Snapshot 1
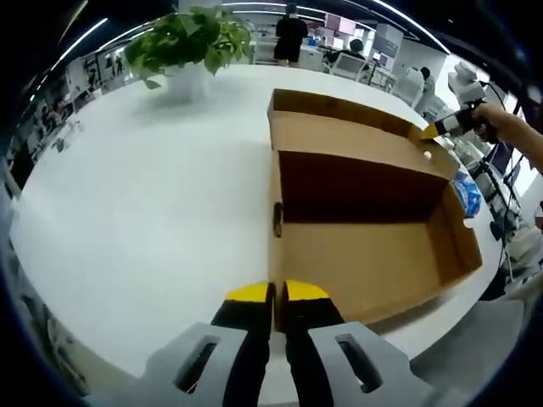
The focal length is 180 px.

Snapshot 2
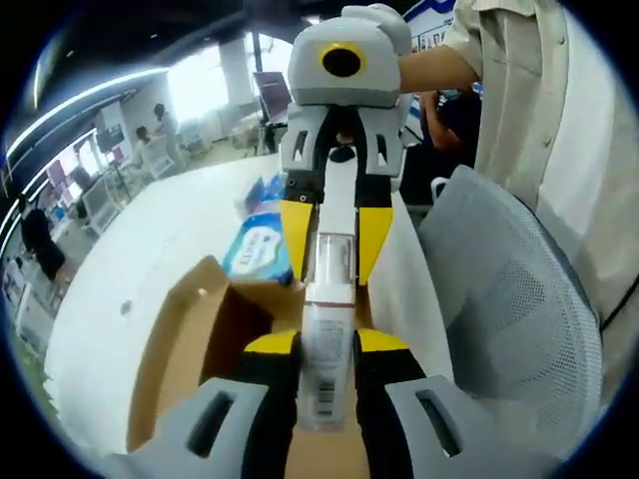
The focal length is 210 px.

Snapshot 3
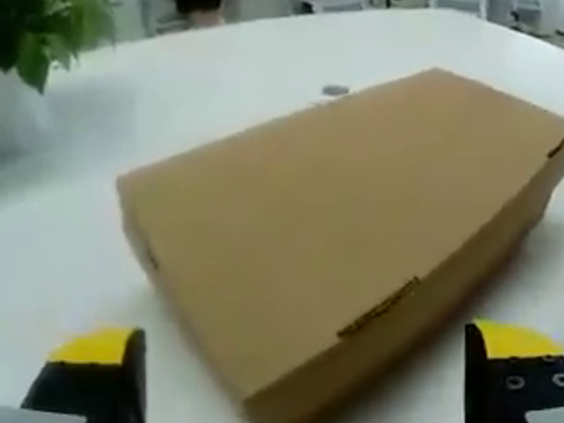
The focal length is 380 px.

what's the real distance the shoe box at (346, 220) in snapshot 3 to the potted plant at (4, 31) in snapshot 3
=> 0.44 meters
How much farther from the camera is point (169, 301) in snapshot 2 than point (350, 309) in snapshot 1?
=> 0.11 meters
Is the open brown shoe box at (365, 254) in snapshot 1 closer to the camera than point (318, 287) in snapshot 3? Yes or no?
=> No
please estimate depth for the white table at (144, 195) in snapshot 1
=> 0.22 meters
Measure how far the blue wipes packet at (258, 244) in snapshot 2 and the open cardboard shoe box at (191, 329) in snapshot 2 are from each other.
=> 0.18 meters
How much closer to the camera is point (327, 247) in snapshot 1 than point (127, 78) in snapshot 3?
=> 0.45 meters
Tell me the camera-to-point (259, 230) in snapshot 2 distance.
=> 0.37 meters
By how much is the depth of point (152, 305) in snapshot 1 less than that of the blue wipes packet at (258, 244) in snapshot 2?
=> 0.20 meters
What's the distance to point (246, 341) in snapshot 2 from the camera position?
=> 0.22 meters
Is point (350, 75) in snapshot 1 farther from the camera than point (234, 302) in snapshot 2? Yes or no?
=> Yes
